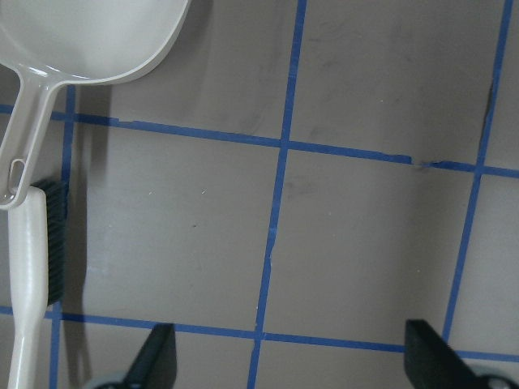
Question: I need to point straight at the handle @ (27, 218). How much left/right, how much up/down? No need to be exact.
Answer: Adjust 10 inches to the left and 1 inch up.

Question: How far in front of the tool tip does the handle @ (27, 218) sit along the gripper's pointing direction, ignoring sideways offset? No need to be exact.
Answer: Something like 9 inches.

